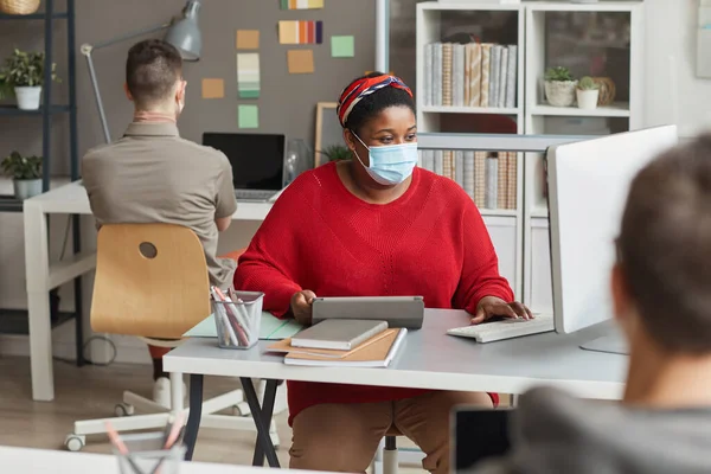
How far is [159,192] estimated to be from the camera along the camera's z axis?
10.5ft

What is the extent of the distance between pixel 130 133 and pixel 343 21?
1.30m

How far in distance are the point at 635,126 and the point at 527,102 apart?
386 mm

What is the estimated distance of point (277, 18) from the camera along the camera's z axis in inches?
170

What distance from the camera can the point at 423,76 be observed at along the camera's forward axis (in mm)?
3904

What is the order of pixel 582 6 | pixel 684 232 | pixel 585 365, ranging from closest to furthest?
pixel 684 232 → pixel 585 365 → pixel 582 6

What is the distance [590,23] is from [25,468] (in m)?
2.92

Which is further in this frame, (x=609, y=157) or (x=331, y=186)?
(x=331, y=186)

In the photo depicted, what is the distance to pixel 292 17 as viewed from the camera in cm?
430

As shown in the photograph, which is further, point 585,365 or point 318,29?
point 318,29

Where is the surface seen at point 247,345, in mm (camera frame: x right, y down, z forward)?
(-203, 203, 2018)

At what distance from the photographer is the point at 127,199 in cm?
320

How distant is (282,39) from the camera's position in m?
4.31

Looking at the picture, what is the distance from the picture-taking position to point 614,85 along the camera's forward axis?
3.80m

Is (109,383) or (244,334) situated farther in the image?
(109,383)

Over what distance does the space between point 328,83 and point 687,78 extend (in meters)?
1.40

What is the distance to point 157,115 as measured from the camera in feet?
10.9

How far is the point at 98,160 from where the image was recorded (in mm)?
3232

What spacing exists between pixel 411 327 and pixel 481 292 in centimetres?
26

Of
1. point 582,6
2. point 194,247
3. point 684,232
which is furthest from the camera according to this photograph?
point 582,6

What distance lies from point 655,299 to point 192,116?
12.4ft

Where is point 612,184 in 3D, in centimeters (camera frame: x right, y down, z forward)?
(47, -10, 197)

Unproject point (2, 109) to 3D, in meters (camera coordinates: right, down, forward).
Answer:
(-1.38, -0.50, 4.21)
